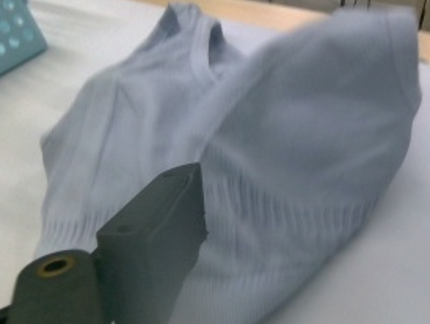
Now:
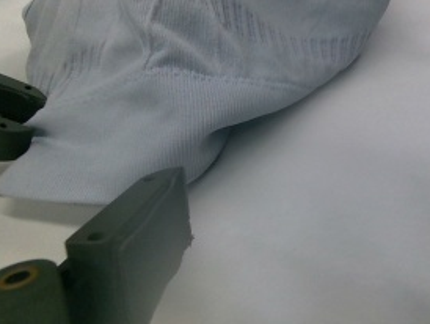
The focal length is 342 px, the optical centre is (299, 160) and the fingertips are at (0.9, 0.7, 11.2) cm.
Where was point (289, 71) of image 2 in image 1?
[303, 253]
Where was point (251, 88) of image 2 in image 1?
[266, 285]
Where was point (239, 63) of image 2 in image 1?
[255, 256]
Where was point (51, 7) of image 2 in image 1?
[70, 144]
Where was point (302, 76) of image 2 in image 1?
[314, 255]
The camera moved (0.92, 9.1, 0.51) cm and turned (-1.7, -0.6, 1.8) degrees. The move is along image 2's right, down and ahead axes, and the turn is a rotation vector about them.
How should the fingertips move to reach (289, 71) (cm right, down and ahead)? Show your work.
In image 1: (303, 253)
Lens distortion: small
Corrected for the turn = (303, 253) rotated by (1.7, 0.6, -1.8) degrees = (309, 242)
Shift in y = 242 - 71 = 171 px
Pixels from centre = 242 - 160 = 82 px
Depth = (focal length · move down - pixels from centre · move ahead) / shift = (342 · 9.1 - 82 · 0.51) / 171 = (3112.2 - 41.82) / 171 = 3070.38 / 171 = 18.0 cm
Right of the camera = (x - centre x) · depth / focal length = (289 - 299) · 18.0 / 342 = -0.5 cm
Down from the camera = (y - centre y) · depth / focal length = (71 - 160) · 18.0 / 342 = -4.7 cm
From the fingertips = (right, down, depth) - fingertips = (-0.5, -4.7, 18.0) - (0.9, 0.7, 11.2) = (-1.4, -5.4, 6.8) cm
Would closing now pinch that exact spot? no
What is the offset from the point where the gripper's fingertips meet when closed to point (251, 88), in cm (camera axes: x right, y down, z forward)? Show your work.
In image 1: (266, 285)
Lens distortion: small
Corrected for the turn = (266, 285) rotated by (1.7, 0.6, -1.8) degrees = (274, 274)
Shift in y = 274 - 88 = 186 px
Pixels from centre = 274 - 160 = 114 px
Depth = (focal length · move down - pixels from centre · move ahead) / shift = (342 · 9.1 - 114 · 0.51) / 186 = (3112.2 - 58.14) / 186 = 3054.06 / 186 = 16.4 cm
Right of the camera = (x - centre x) · depth / focal length = (251 - 299) · 16.4 / 342 = -2.3 cm
Down from the camera = (y - centre y) · depth / focal length = (88 - 160) · 16.4 / 342 = -3.5 cm
From the fingertips = (right, down, depth) - fingertips = (-2.3, -3.5, 16.4) - (0.9, 0.7, 11.2) = (-3.2, -4.2, 5.2) cm
Would closing now pinch that exact spot? no
